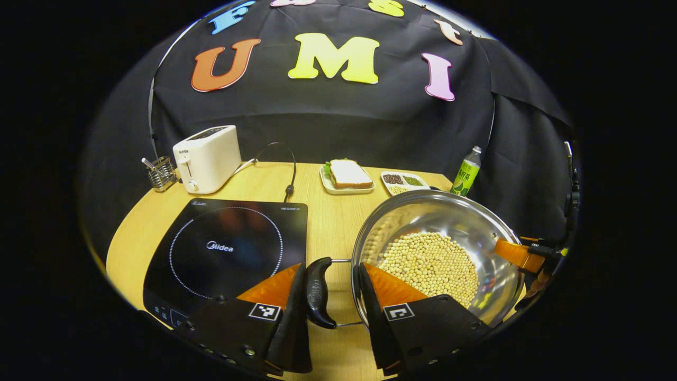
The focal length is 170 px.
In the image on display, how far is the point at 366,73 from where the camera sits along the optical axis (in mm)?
496

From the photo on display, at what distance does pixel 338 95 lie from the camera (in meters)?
0.553

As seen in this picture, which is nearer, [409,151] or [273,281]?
[273,281]

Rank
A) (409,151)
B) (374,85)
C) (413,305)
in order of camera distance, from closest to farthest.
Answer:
(413,305)
(374,85)
(409,151)

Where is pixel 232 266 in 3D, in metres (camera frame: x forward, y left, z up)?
(0.165, 0.131, -0.107)

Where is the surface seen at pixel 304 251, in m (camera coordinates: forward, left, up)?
(0.223, 0.045, -0.094)

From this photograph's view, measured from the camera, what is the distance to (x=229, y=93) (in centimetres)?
45.0

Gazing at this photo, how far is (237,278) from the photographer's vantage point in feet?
0.502

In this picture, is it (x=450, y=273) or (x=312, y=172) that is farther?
(x=312, y=172)

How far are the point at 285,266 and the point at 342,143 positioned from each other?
58.8cm

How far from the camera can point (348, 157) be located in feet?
2.307

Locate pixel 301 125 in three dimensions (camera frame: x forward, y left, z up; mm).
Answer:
(605, 139, 296)

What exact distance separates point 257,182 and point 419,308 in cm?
47.6

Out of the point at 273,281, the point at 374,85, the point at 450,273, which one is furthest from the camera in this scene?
the point at 374,85

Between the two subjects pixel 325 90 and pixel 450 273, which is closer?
pixel 450 273

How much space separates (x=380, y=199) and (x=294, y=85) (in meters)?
0.551

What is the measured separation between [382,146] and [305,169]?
349mm

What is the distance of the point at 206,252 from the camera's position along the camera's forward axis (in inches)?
6.77

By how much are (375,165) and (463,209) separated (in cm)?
52.5

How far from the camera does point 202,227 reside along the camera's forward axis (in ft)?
0.695

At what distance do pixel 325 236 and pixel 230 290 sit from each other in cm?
18.7

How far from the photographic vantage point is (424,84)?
19.67 inches

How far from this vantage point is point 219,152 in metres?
0.366
